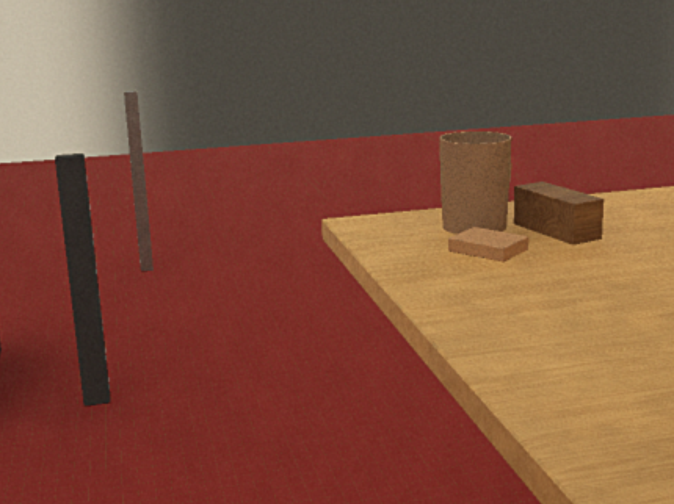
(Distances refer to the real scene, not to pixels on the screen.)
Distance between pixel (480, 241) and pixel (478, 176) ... 0.098 m
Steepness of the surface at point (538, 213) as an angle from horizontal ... 90 degrees
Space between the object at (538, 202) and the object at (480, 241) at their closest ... 0.055 m
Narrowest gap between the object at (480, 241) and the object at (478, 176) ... 0.016 m
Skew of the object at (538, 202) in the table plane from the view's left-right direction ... 62 degrees
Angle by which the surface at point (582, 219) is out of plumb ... 0 degrees
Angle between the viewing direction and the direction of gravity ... 73 degrees
